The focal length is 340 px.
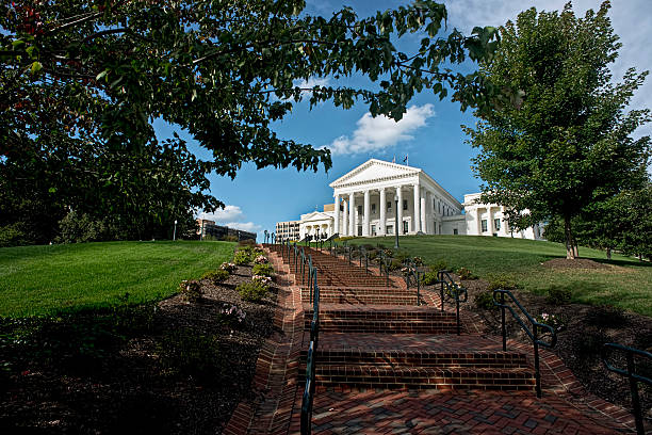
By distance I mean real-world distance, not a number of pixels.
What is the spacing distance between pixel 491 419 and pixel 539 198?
1277cm

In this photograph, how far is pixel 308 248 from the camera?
1905cm

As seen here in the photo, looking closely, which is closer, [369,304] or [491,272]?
[369,304]

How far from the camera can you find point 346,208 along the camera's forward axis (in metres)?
66.1

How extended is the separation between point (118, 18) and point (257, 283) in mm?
6457

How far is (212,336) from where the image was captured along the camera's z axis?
5.82m

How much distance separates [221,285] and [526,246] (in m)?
35.1

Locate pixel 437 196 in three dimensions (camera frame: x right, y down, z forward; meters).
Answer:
(23.23, -4.33, 71.25)

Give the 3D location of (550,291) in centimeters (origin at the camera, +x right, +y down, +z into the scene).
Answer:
(533, 176, 812)

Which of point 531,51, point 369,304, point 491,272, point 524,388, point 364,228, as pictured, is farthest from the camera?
point 364,228

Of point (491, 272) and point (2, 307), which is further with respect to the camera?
point (491, 272)

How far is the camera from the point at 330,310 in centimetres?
759

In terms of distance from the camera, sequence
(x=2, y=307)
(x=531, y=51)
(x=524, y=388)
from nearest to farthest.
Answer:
(x=524, y=388) < (x=2, y=307) < (x=531, y=51)

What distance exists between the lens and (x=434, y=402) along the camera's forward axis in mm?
4465

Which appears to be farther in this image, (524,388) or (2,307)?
(2,307)

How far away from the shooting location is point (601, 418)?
4305 mm

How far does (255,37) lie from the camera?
3754mm

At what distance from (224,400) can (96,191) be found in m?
3.54

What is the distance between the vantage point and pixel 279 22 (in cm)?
377

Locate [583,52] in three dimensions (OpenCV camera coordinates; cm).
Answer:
(1116, -714, 1481)

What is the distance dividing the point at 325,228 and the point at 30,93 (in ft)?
230

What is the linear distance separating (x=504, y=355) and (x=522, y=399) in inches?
33.6

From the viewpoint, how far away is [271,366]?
5.75m
